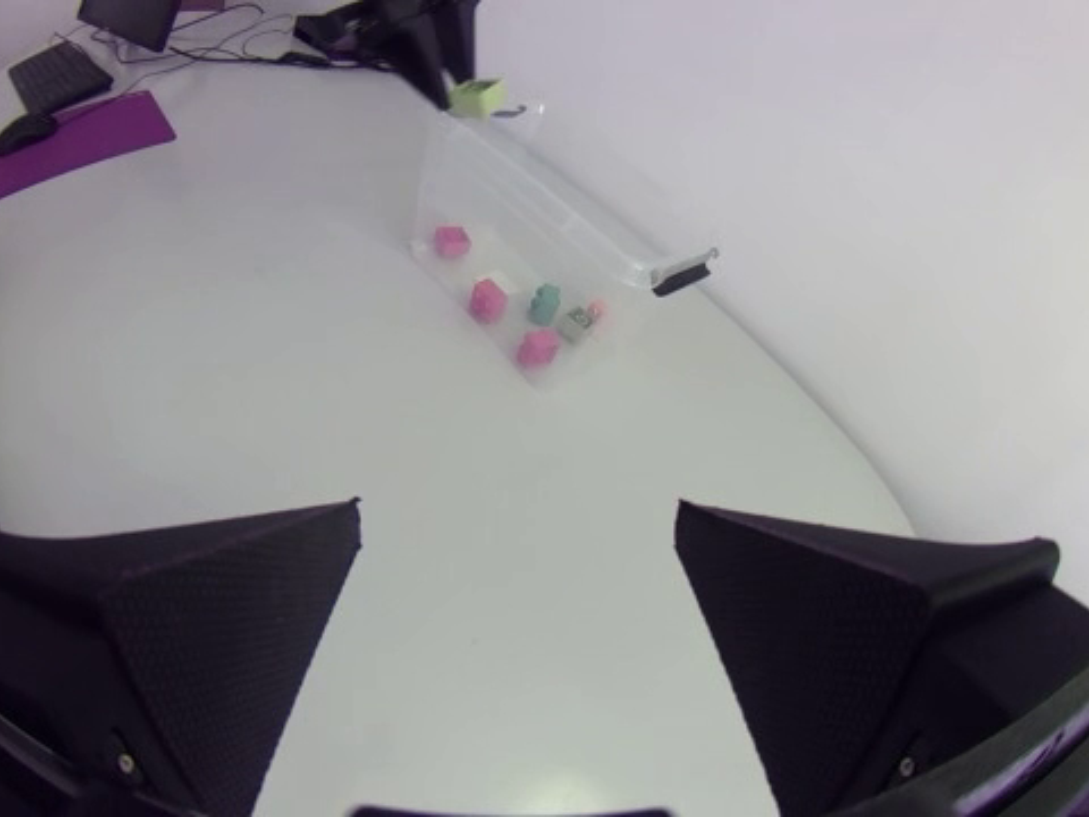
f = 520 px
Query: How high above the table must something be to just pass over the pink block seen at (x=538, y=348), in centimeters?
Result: About 5.8 centimetres
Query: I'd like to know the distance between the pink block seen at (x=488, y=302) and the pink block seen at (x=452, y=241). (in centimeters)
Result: About 7.1 centimetres
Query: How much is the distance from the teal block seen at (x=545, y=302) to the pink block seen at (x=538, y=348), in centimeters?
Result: About 4.6 centimetres
